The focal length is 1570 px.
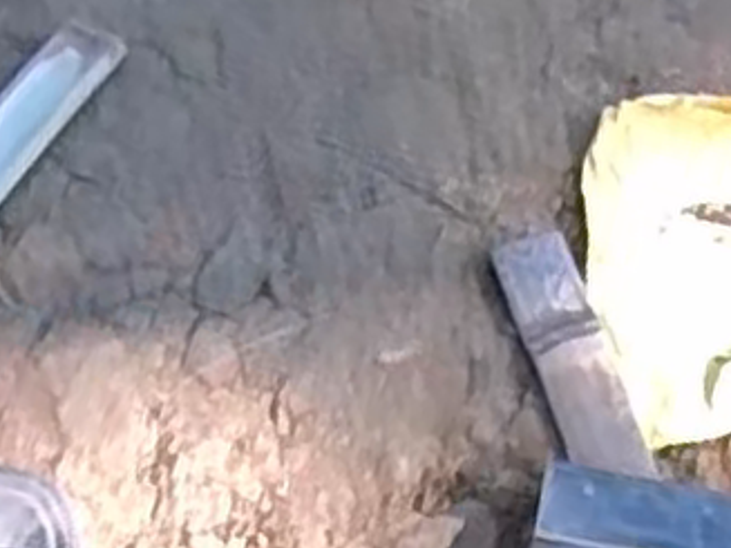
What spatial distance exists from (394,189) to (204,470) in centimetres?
16.7

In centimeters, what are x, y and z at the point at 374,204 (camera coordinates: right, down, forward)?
(0.5, -3.4, 77.4)

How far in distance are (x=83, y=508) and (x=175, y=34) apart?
0.851ft

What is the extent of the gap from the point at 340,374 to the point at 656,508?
16.2 centimetres

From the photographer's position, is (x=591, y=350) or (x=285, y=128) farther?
(x=285, y=128)

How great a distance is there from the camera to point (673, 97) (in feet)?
2.525

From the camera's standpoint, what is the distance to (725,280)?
74.7cm

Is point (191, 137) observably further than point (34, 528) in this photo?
Yes

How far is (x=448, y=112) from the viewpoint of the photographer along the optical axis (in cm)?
79.6

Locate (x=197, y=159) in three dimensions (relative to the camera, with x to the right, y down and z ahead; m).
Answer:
(-0.082, -0.056, 0.791)

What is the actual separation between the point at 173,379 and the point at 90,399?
0.124ft

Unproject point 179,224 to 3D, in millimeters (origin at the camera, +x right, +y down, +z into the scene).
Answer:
(-88, -24, 774)

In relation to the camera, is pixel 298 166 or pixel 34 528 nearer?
pixel 34 528

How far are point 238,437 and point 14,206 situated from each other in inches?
6.46

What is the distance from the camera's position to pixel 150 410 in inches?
28.66

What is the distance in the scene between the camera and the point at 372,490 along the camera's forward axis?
0.705 m

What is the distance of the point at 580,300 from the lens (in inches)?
28.51

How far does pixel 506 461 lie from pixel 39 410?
21.5 centimetres

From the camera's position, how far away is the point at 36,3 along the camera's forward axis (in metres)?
0.854

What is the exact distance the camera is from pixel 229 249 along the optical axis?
767 mm

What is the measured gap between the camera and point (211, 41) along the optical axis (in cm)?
82.9
